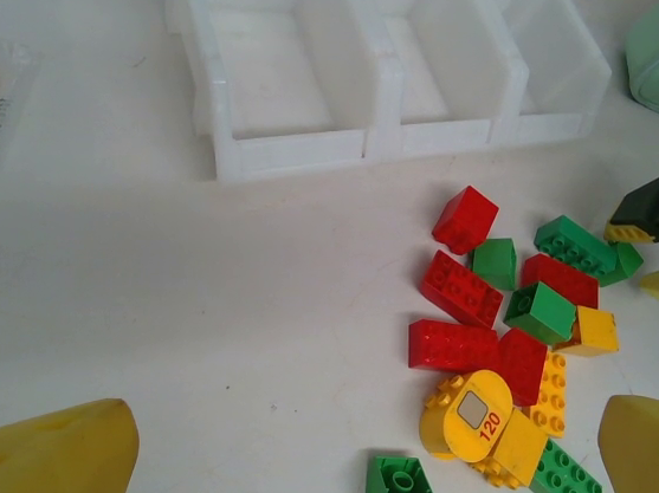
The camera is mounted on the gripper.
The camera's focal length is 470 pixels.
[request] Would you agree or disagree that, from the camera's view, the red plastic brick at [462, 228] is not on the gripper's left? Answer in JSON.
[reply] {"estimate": "agree"}
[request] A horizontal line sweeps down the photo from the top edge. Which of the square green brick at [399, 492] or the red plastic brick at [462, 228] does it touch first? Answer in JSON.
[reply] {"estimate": "the red plastic brick"}
